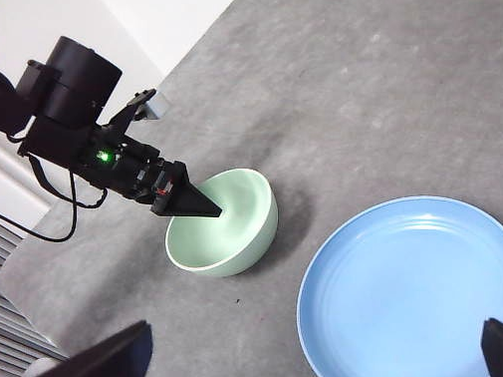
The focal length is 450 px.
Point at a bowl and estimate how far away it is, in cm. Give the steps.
Pixel: (221, 246)
Opposite edges: (190, 270), (264, 176)
Size in pixels = √((264 − 190)² + (270 − 176)²) = 120 px
Real size ≈ 13.2 cm
Distance = focal length × real size ÷ size in pixels = 450 × 13.2 ÷ 120 = 49.5 cm
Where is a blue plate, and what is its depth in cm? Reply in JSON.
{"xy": [400, 289], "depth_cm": 40.6}
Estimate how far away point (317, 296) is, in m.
0.429
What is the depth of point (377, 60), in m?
0.625
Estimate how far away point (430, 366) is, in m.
0.359
